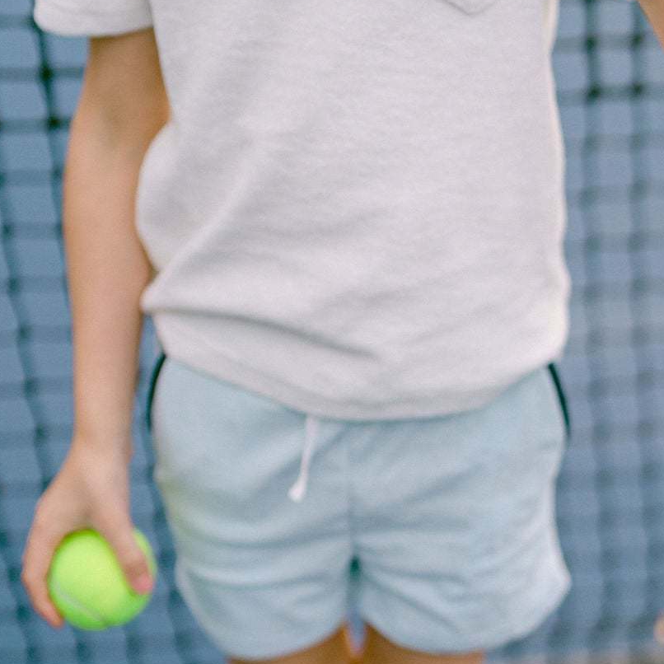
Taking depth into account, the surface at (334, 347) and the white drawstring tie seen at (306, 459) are 73 millimetres apart.
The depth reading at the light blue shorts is 1224 millimetres.
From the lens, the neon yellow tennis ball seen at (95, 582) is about 1215 millimetres away.
